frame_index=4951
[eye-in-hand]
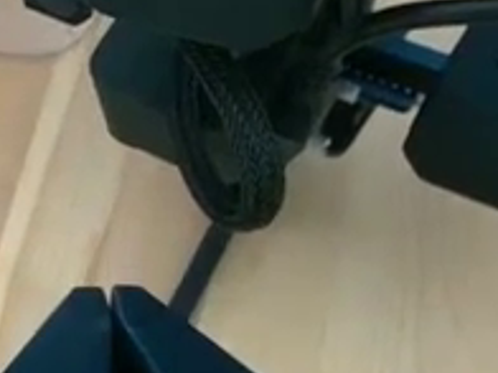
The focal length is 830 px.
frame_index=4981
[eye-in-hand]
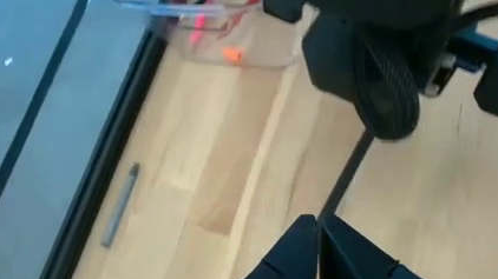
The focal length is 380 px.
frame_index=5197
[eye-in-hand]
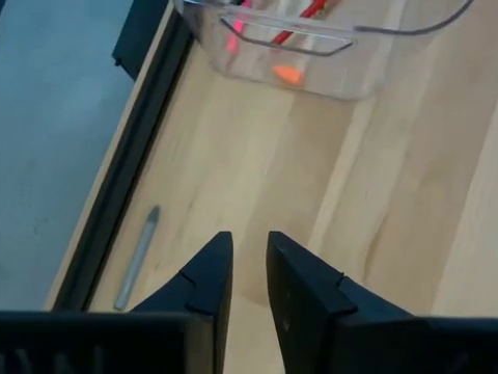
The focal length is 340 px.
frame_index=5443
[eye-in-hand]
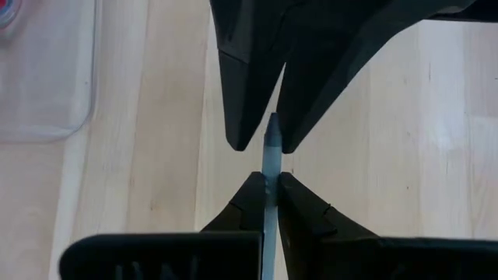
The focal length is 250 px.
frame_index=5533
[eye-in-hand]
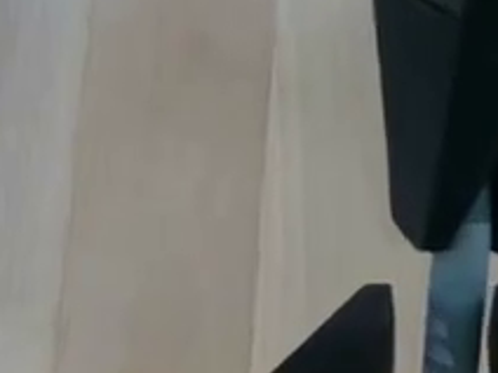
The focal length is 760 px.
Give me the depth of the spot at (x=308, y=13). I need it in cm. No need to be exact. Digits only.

20

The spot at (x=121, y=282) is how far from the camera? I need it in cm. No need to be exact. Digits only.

20

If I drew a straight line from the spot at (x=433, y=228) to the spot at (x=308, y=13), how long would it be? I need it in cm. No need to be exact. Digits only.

12

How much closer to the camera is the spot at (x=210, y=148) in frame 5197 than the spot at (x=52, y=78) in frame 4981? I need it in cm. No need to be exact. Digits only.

151

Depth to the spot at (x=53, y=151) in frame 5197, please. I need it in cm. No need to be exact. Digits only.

118

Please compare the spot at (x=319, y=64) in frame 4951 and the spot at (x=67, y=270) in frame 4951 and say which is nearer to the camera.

spot at (x=319, y=64) in frame 4951

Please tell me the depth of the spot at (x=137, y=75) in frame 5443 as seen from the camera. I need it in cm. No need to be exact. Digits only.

19

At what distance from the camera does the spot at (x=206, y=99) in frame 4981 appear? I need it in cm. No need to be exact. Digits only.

41

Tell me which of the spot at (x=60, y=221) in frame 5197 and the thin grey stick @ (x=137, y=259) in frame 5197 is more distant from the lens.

spot at (x=60, y=221) in frame 5197

